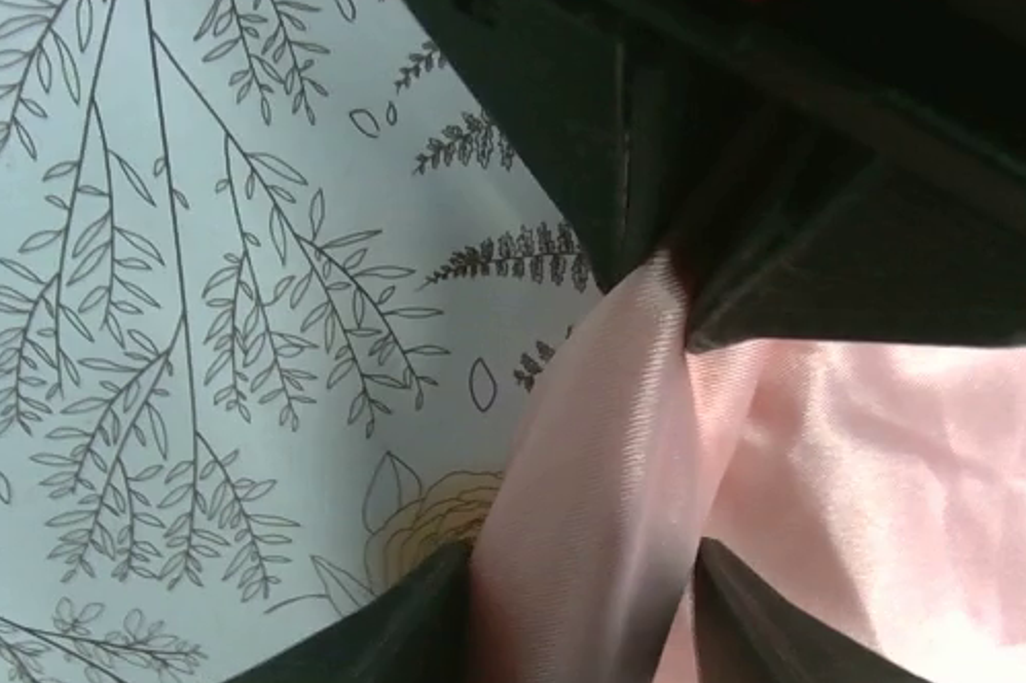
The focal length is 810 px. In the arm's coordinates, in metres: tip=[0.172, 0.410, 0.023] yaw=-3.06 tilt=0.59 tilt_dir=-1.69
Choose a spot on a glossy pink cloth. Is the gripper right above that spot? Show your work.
Glossy pink cloth: at (1010, 519)
Spot straight below the gripper: (581, 559)
Offset right in the picture ≈ 0.089 m
Offset up in the picture ≈ 0.002 m
Picture right, in the arm's axes = (cos(yaw), sin(yaw)) = (cos(-3.06), sin(-3.06)) = (-0.997, -0.082)
Picture up, in the arm's axes = (-sin(yaw), cos(yaw)) = (0.082, -0.997)
Move = offset right · picture right + offset up · picture up = 0.089 · (-0.997, -0.082) + 0.002 · (0.082, -0.997) = (-0.089, -0.009) m
New position = tip + move = (0.172, 0.410) + (-0.089, -0.009) = (0.083, 0.401) m
Distance to move = √((-0.089)² + (-0.009)²) = 0.089 m
Lined up (within 0.02 m)? 0.089 ≥ 0.02, so no
